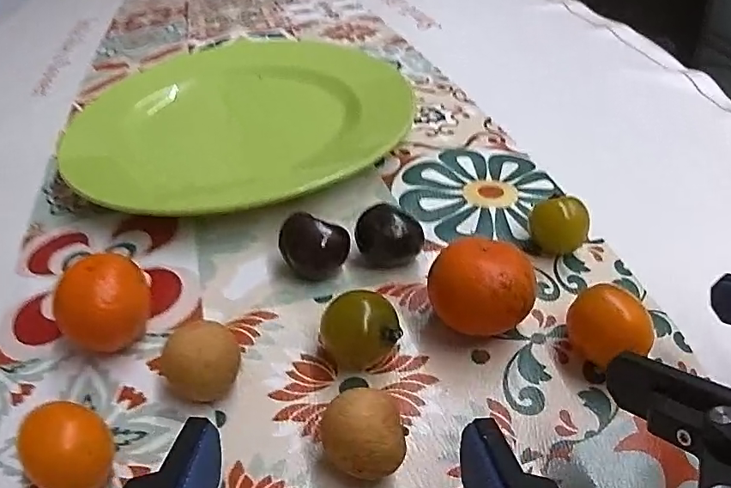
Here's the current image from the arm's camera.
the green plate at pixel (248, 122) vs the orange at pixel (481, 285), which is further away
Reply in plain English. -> From the camera's viewpoint, the farther of the green plate at pixel (248, 122) and the orange at pixel (481, 285) is the green plate.
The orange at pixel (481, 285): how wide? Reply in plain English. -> A grasp on the orange at pixel (481, 285) requires a jaw opening of about 0.039 m.
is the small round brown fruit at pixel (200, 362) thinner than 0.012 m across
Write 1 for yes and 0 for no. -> 0
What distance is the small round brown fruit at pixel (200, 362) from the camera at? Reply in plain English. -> The depth of the small round brown fruit at pixel (200, 362) is 0.169 m.
